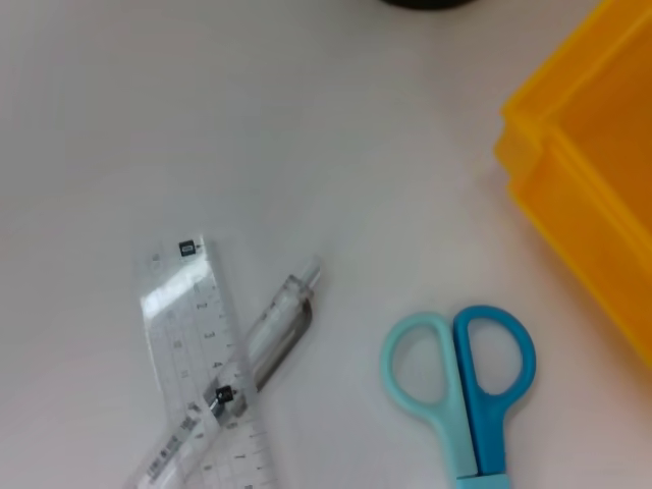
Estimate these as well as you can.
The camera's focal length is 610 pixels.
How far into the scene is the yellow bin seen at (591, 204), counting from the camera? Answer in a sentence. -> Relative to the camera, the yellow bin seen at (591, 204) sits at a depth of 0.186 m.
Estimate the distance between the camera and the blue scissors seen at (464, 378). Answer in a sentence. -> The camera depth at the blue scissors seen at (464, 378) is 0.213 m.
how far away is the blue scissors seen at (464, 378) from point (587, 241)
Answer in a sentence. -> Going straight from point (587, 241) to the blue scissors seen at (464, 378) covers 0.061 m.
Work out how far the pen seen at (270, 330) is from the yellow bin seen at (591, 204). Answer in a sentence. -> The vector from the pen seen at (270, 330) to the yellow bin seen at (591, 204) has a length of 0.113 m.
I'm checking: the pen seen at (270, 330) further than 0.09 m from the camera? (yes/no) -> Yes
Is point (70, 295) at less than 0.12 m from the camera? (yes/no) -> No
